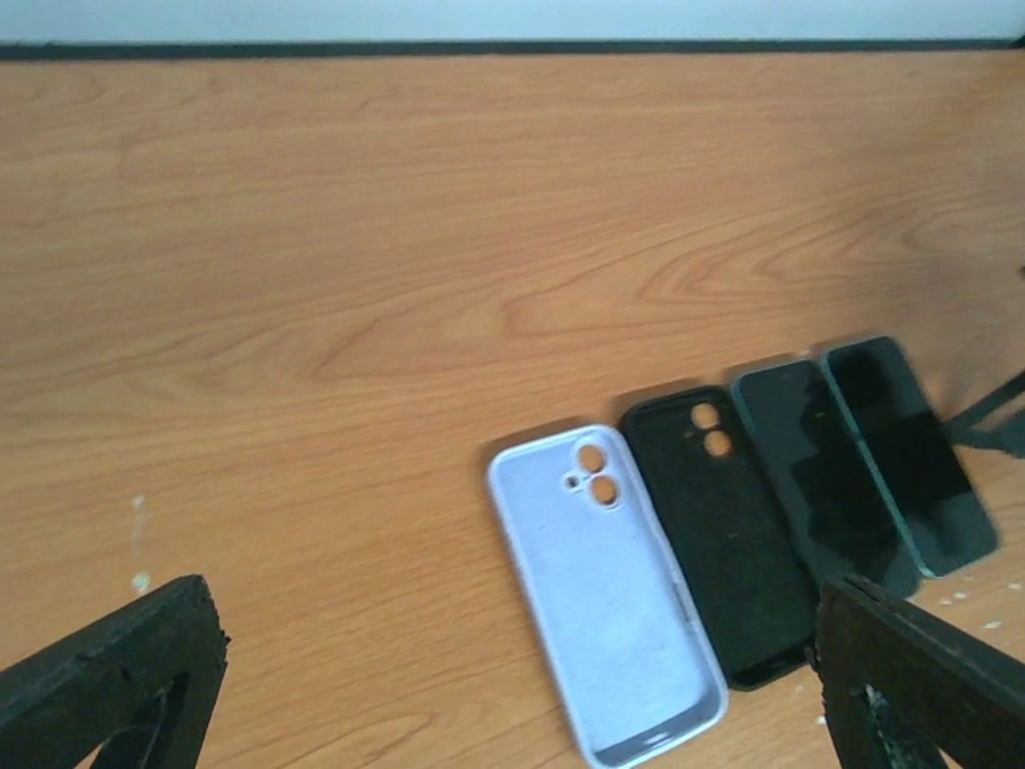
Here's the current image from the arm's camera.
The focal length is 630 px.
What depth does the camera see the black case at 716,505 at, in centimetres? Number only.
33.7
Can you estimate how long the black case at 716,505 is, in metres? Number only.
0.152
